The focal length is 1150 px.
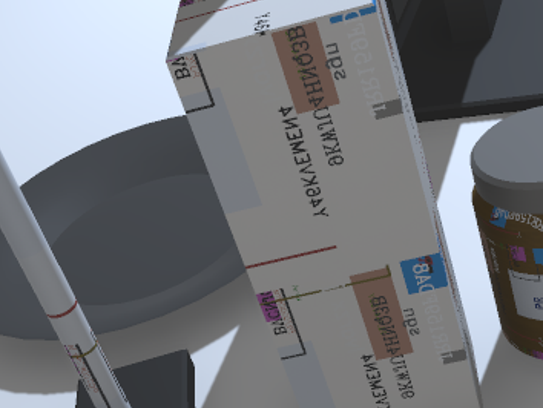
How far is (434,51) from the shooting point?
0.756 meters

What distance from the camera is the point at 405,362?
435 millimetres

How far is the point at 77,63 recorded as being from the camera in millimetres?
953

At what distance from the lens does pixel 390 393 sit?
17.48 inches

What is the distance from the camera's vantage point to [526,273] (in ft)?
1.518

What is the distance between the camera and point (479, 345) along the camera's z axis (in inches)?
20.32

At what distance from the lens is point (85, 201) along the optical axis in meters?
0.733

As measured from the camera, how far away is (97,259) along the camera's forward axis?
0.674 meters

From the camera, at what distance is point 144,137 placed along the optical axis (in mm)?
760
